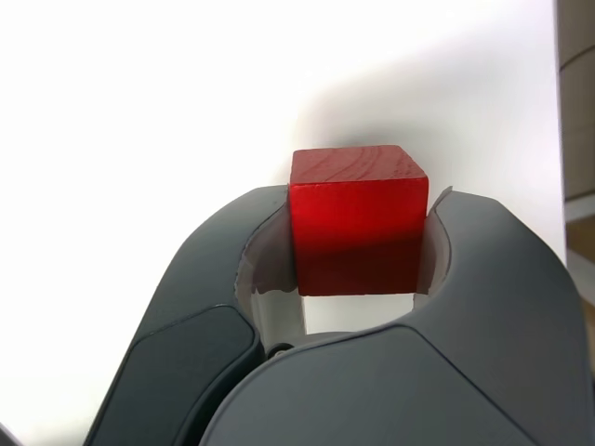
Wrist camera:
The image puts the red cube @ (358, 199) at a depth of 0.101 meters.
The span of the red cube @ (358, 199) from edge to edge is 0.038 meters.
